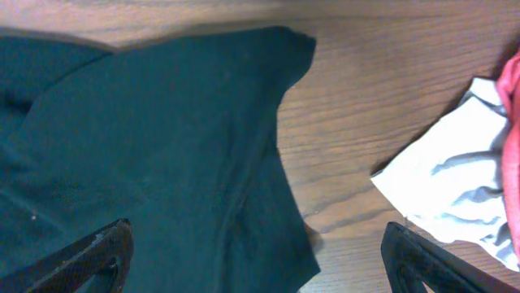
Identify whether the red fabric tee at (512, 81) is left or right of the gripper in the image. right
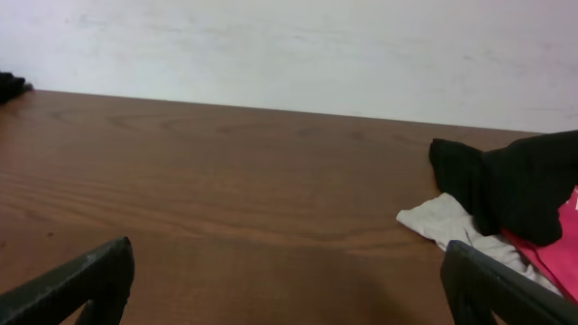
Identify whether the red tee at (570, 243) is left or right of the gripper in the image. right
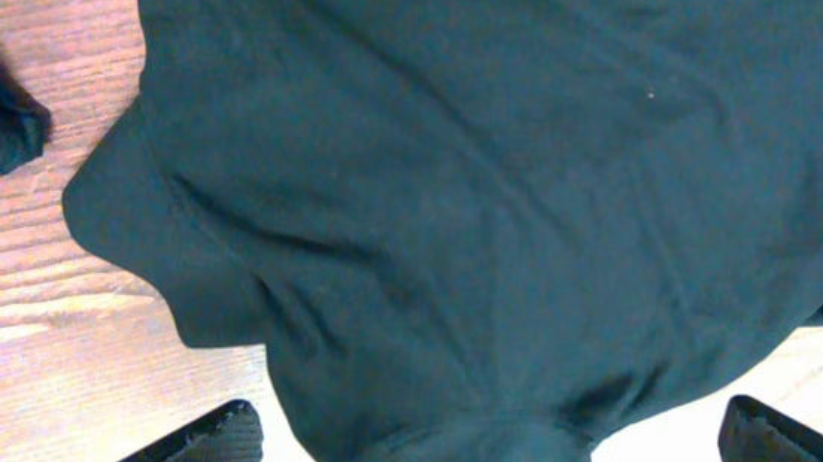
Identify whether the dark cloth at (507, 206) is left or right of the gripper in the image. right
